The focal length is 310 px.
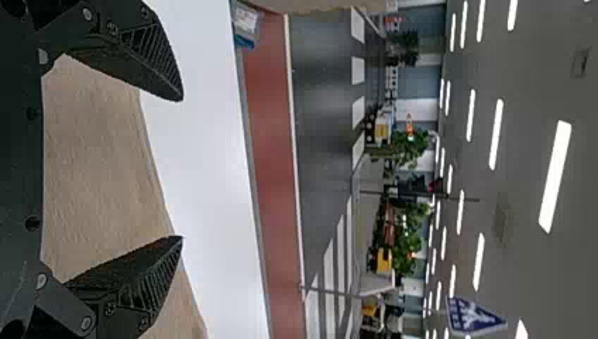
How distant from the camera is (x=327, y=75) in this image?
4.491 meters

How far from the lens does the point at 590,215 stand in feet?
9.105

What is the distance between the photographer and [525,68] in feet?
14.545

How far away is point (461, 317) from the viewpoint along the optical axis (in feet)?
9.379

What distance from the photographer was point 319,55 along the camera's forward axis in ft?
13.251

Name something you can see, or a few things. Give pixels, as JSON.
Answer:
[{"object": "towel", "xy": [106, 170]}]

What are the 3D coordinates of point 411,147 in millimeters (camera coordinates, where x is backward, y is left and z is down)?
(-8757, -3213, -590)

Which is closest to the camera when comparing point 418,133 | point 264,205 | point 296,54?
point 264,205

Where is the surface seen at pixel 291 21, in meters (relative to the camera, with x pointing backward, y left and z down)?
(-3.101, 0.081, -1.489)

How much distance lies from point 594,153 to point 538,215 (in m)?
1.346

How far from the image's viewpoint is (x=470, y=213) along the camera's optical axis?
7268 mm

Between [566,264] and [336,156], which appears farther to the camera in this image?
[336,156]

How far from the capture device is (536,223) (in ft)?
12.618

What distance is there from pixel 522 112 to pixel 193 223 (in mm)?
5433

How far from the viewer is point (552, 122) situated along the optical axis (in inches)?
140.94

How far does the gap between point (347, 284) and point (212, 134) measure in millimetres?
6708

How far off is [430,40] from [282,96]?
1251.6 centimetres

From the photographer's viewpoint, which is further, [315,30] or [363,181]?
[363,181]
